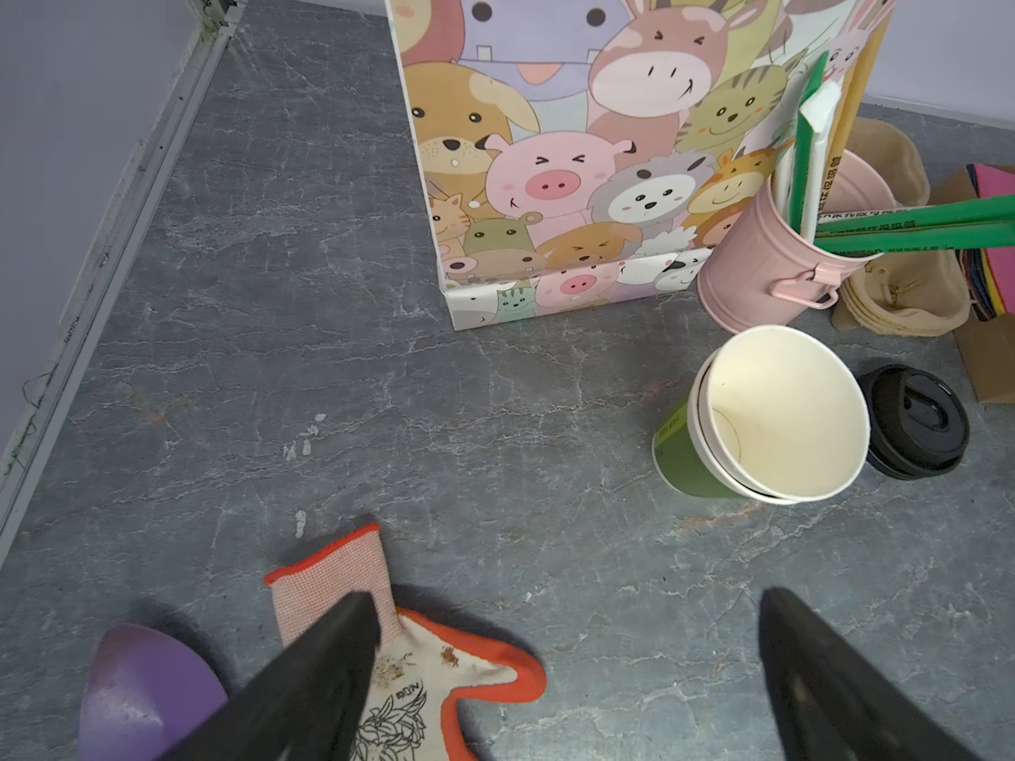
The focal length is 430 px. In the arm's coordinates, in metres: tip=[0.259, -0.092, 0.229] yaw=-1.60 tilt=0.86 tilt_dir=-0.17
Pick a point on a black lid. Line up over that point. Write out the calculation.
Black lid: pixel (916, 422)
Going straight down, the gripper lands at: (508, 579)
Error right in the image ~ 0.308 m
Error up in the image ~ 0.102 m
Image right, in the arm's axes = (cos(yaw), sin(yaw)) = (cos(-1.60), sin(-1.60)) = (-0.029, -1.000)
Image up, in the arm's axes = (-sin(yaw), cos(yaw)) = (1.000, -0.029)
Move = error right * image right + error up * image up = 0.308 * (-0.029, -1.000) + 0.102 * (1.000, -0.029) = (0.093, -0.311) m
New position = tip + move = (0.259, -0.092) + (0.093, -0.311) = (0.352, -0.403) m
Distance to move = sqrt(0.093**2 + (-0.311)**2) = 0.325 m
Lined up before the move (within 0.02 m)? 0.325 >= 0.02, so no
